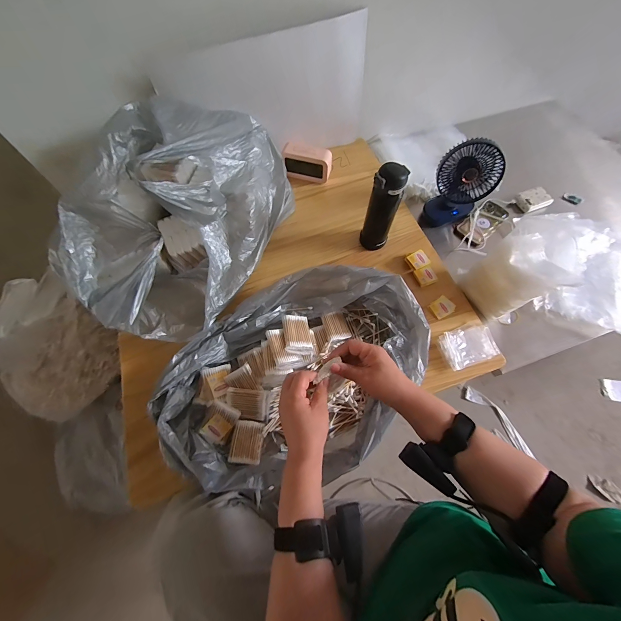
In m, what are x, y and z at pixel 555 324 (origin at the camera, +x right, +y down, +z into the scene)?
(0.596, 0.035, 0.695)

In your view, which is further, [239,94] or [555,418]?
[555,418]

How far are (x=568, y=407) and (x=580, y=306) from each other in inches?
22.69

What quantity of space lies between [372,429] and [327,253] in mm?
436

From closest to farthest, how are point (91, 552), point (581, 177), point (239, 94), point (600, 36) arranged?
point (239, 94), point (600, 36), point (91, 552), point (581, 177)

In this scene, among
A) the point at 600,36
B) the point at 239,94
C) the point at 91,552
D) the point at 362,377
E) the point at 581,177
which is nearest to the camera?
the point at 362,377

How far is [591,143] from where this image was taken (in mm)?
935

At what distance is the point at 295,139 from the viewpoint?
804 mm

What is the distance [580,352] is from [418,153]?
0.96 metres

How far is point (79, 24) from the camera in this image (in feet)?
1.74

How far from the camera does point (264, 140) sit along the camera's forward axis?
2.234 feet

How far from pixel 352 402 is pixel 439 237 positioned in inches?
22.67

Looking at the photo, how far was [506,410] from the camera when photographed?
1.04 meters

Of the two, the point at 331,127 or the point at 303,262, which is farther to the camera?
the point at 331,127

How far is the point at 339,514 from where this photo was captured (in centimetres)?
34.1

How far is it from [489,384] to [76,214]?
51.58 inches

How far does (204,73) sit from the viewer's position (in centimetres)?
63.7

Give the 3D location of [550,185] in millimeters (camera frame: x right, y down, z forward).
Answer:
(924, -482, 1097)

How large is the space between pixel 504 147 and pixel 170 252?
131.0 centimetres

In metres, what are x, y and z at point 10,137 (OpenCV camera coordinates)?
(-0.636, -0.367, 0.605)

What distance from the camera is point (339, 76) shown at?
0.73 m

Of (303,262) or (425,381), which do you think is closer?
(425,381)

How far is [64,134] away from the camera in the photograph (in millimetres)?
642
